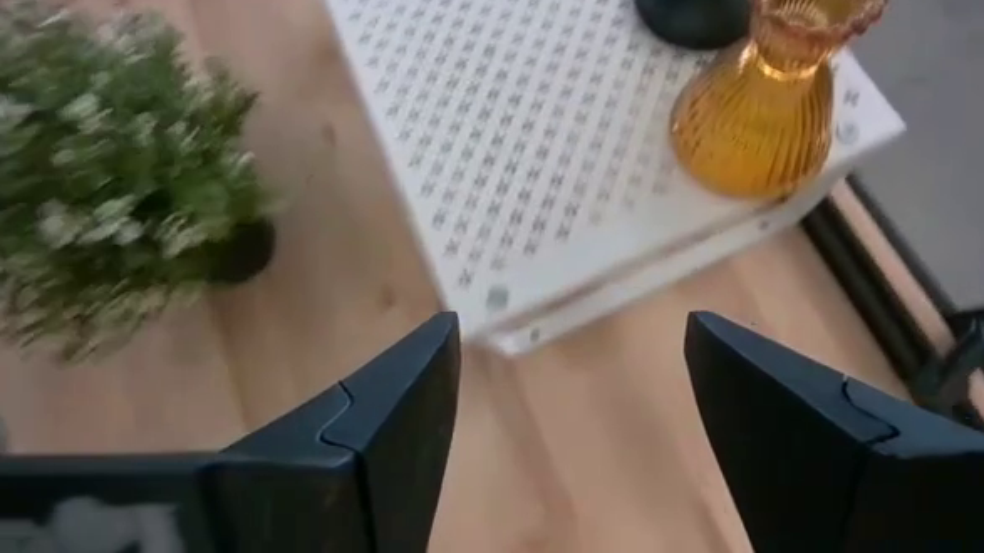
left or right to line up w/ the amber holder at pixel (776,76)?
=> Right
tcp to the amber holder at pixel (776,76) along the approach axis, how far
[millimetres]
=> About 115 millimetres
Q: Based on the wrist camera image, which vertical direction must the end effector shift to point directly at the amber holder at pixel (776,76)?
=> Up
